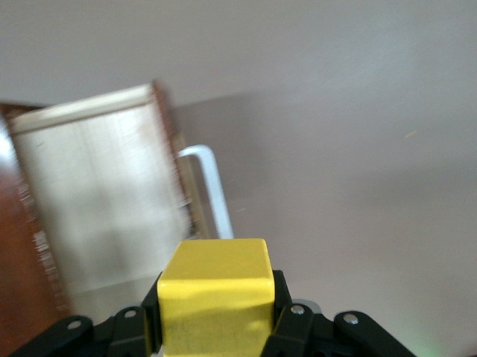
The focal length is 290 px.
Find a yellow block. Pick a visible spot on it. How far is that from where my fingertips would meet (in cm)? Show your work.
Where the fingertips would meet: at (221, 284), depth: about 16.4 cm
Yellow block: at (216, 286), depth: about 11.9 cm
Forward = object depth - fingertip depth = 11.9 - 16.4 = -4.5 cm
Right of the fingertips: about 0.1 cm
Down from the fingertips: about -1.5 cm
Distance = sqrt(forward^2 + right^2 + down^2) = sqrt((-4.5)^2 + 0.1^2 + (-1.5)^2) = 4.7 cm
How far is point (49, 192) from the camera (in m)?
0.380
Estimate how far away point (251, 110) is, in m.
0.480
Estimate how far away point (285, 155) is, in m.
0.493
